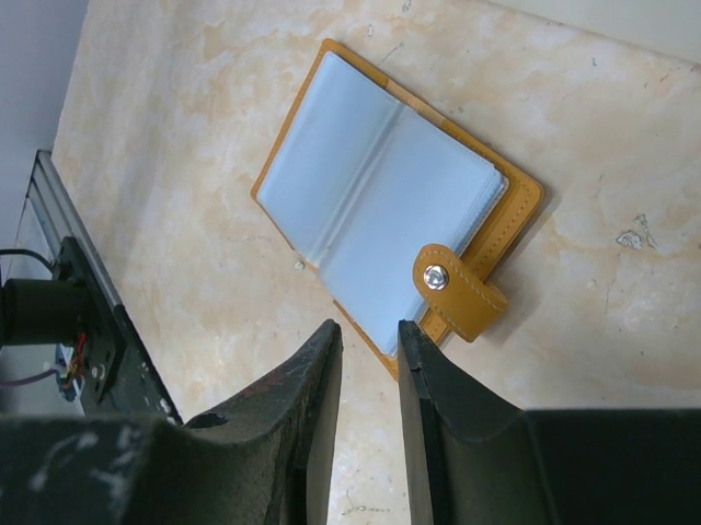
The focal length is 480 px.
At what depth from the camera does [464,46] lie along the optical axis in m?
0.203

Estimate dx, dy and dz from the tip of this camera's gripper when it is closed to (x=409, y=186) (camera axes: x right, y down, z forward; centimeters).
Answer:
(1.9, -5.4, 5.6)

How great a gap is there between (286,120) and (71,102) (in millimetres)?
458

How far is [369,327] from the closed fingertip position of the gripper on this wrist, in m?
0.071

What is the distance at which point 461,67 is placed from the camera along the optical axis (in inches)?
8.01

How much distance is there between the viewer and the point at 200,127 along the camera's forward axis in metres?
0.364

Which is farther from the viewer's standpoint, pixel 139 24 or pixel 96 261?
pixel 96 261

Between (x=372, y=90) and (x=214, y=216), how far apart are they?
0.538 ft

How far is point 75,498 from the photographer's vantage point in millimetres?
31

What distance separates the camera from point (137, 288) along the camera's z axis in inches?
16.74

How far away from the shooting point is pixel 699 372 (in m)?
0.135

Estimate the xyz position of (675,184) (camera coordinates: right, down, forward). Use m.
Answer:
(0.104, -0.025, 0.143)

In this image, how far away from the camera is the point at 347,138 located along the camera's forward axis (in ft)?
0.776

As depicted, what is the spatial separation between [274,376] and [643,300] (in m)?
0.122

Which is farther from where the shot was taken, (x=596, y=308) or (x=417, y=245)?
(x=417, y=245)

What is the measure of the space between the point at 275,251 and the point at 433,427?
22.6 cm

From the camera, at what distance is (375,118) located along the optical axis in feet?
0.739

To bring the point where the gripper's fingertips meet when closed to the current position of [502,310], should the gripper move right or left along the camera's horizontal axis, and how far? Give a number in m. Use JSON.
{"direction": "right", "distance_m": 0.050}

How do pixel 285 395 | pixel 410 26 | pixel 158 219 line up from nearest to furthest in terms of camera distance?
pixel 285 395 → pixel 410 26 → pixel 158 219

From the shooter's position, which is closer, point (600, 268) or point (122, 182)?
point (600, 268)

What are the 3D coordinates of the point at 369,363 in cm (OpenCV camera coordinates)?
(1.0, 4.9, 23.0)

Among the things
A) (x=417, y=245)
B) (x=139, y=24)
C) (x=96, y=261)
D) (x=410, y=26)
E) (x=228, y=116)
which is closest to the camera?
(x=417, y=245)

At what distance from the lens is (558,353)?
0.166m

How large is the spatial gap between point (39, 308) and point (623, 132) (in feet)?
1.576

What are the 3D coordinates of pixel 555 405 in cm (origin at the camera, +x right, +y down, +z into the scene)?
(7.4, 5.2, 16.5)

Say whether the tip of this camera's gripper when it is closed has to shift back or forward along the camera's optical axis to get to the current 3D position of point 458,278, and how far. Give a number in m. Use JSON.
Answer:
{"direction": "forward", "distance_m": 0.019}
